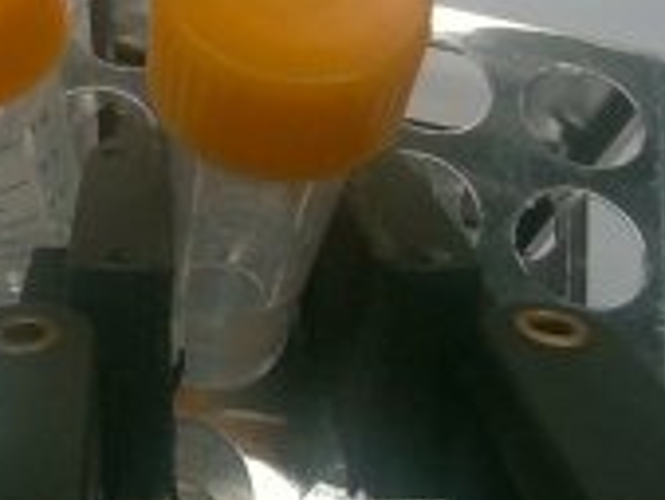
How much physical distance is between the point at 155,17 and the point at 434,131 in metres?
0.081

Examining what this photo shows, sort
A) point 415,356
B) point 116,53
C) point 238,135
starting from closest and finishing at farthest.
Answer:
1. point 238,135
2. point 415,356
3. point 116,53

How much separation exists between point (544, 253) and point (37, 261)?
0.074 metres

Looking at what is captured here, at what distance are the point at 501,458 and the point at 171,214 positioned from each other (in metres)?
0.036

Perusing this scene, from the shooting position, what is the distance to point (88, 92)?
0.379 feet

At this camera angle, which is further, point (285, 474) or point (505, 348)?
point (285, 474)

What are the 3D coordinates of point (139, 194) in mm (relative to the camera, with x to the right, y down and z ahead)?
(-19, -5, 84)

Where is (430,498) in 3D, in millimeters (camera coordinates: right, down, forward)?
(9, 24, 87)

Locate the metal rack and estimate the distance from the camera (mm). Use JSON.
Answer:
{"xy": [568, 190], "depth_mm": 133}

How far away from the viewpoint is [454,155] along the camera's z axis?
0.132m

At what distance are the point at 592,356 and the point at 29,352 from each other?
0.150 feet

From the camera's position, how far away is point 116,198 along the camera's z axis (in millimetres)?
83

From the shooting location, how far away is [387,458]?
8.5 centimetres

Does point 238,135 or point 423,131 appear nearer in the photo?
point 238,135

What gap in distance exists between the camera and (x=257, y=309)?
0.087 metres

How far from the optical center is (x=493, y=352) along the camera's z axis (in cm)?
7.5

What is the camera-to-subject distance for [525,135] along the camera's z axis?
0.136m

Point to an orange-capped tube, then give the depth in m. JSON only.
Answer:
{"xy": [269, 135], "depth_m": 0.057}

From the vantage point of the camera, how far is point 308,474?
9.7 centimetres
